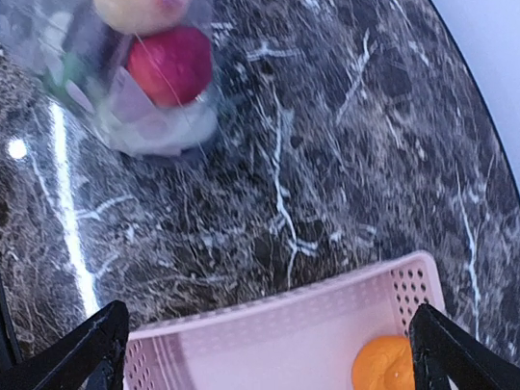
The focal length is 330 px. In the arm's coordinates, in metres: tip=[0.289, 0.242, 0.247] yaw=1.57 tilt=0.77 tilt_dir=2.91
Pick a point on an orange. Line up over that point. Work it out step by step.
Orange: pixel (384, 365)
Where the gripper would land: (222, 279)
Error right in the image ≈ 0.150 m
Error up in the image ≈ -0.093 m
Image right, in the arm's axes = (cos(yaw), sin(yaw)) = (cos(1.57), sin(1.57)) = (0.001, 1.000)
Image up, in the arm's axes = (-sin(yaw), cos(yaw)) = (-1.000, 0.001)
Move = error right × image right + error up × image up = 0.150 × (0.001, 1.000) + (-0.093) × (-1.000, 0.001) = (0.093, 0.150) m
Goal = tip + move = (0.289, 0.242) + (0.093, 0.150) = (0.382, 0.392) m
Length of the move = √(0.093² + 0.150²) = 0.176 m
Lined up before the move (within 0.02 m)? 0.176 ≥ 0.02, so no
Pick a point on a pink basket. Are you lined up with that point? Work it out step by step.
Pink basket: pixel (296, 339)
Where the gripper would land: (222, 279)
Error right in the image ≈ 0.075 m
Error up in the image ≈ -0.066 m
Image right, in the arm's axes = (cos(yaw), sin(yaw)) = (cos(1.57), sin(1.57)) = (0.001, 1.000)
Image up, in the arm's axes = (-sin(yaw), cos(yaw)) = (-1.000, 0.001)
Move = error right × image right + error up × image up = 0.075 × (0.001, 1.000) + (-0.066) × (-1.000, 0.001) = (0.066, 0.075) m
Goal = tip + move = (0.289, 0.242) + (0.066, 0.075) = (0.355, 0.317) m
Length of the move = √(0.066² + 0.075²) = 0.100 m
Lined up (within 0.02 m)? 0.100 ≥ 0.02, so no
